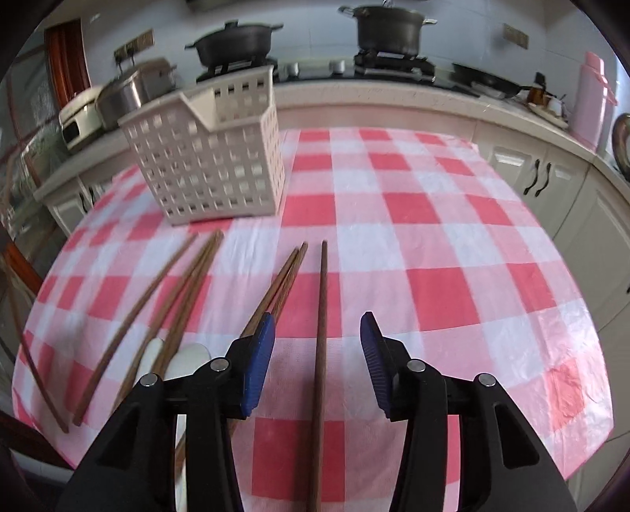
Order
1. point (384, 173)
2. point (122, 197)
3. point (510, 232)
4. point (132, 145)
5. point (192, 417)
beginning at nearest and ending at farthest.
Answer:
point (192, 417) → point (132, 145) → point (510, 232) → point (384, 173) → point (122, 197)

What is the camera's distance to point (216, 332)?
0.170 meters

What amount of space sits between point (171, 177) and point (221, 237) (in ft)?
0.283

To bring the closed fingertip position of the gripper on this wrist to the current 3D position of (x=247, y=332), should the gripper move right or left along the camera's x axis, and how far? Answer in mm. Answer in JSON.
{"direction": "left", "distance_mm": 51}

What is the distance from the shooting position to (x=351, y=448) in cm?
11.3

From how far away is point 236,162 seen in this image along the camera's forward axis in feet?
0.664

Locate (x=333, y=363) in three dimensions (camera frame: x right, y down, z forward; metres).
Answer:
(0.011, 0.068, 0.151)

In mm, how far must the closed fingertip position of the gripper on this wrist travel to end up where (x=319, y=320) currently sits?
45

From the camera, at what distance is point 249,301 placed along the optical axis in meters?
0.187

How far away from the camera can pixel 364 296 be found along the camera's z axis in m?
0.184

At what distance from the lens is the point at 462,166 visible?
12.66 inches

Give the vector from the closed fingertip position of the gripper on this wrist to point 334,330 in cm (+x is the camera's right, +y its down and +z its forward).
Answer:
(1.2, 1.3, 3.8)

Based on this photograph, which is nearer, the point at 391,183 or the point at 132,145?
the point at 132,145

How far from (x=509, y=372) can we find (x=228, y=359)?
19.0 centimetres

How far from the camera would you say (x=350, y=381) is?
0.467 ft

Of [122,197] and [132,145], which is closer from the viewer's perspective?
[132,145]

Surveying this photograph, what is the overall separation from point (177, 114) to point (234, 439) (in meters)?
0.253

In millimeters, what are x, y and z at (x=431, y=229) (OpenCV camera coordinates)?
(118, -32, 228)

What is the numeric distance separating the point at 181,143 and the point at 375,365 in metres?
0.231

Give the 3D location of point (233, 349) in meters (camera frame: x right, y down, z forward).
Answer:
(-0.033, 0.036, 0.090)

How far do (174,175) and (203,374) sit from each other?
21.4 centimetres

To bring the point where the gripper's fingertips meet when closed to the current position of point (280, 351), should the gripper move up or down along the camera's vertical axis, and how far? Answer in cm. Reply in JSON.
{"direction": "down", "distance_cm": 2.7}

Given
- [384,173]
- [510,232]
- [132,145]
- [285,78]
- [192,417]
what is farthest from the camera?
[285,78]

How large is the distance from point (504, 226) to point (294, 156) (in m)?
0.314

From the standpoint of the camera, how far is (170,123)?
0.534 feet

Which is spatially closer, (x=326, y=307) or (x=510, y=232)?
(x=326, y=307)

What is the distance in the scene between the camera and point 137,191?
0.354 metres
